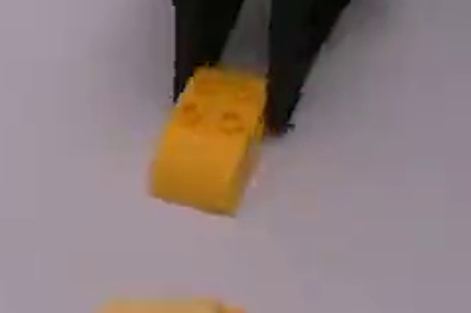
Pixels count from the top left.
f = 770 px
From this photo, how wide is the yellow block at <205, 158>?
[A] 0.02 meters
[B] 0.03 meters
[B]
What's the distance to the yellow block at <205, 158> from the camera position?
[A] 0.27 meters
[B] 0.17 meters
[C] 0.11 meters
[A]
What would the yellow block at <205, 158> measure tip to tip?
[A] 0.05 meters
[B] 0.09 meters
[A]
